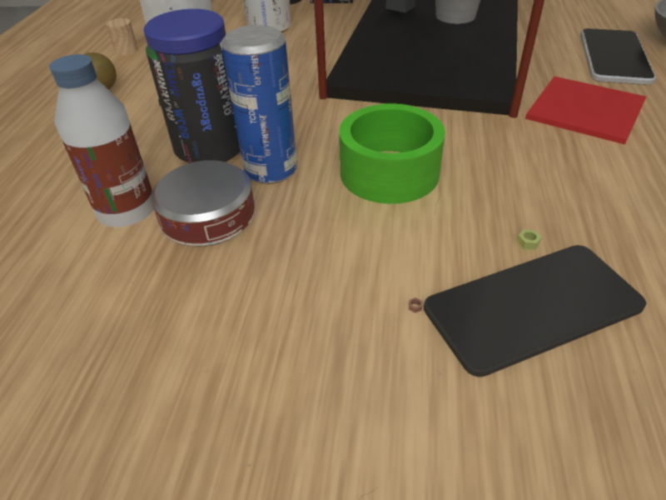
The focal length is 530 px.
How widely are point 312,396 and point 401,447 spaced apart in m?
0.07

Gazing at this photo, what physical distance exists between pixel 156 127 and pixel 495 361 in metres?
0.44

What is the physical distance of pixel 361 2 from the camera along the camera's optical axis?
0.86 metres

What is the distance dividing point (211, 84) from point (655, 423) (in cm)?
42.7

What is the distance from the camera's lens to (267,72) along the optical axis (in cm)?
43.4

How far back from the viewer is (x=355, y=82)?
62.6 cm

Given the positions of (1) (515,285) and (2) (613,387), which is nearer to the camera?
(2) (613,387)

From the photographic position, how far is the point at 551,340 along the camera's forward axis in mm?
361

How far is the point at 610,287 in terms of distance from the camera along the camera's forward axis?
39.4 centimetres

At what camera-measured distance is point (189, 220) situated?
42.8 centimetres

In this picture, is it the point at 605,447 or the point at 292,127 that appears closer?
the point at 605,447

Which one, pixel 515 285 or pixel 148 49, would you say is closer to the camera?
pixel 515 285

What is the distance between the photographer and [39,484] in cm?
30.9

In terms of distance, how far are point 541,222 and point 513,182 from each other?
59 millimetres

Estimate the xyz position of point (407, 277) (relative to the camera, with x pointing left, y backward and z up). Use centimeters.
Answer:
(-5.9, -41.8, -2.2)

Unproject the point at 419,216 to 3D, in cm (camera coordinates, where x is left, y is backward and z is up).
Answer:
(-7.6, -47.2, 3.0)

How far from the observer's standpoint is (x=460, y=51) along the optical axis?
26.77 inches
